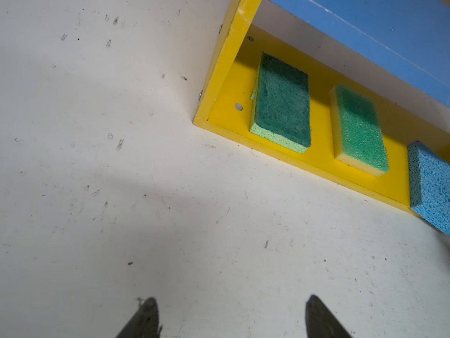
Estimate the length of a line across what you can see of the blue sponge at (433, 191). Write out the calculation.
True size ≈ 12.3 cm
Edge pixels: (425, 146), (440, 230)
Size in pixels = sqrt((440 - 425)^2 + (230 - 146)^2) = 85 px
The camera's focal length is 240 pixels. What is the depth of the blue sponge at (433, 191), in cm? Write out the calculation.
Depth = focal length * true size / size in pixels = 240 * 12.3 / 85 = 34.7 cm
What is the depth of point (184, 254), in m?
0.19
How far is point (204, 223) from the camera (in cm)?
21.0
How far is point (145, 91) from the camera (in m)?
0.25
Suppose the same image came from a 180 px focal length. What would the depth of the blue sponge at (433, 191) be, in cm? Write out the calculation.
Depth = focal length * true size / size in pixels = 180 * 12.3 / 85 = 26.0 cm
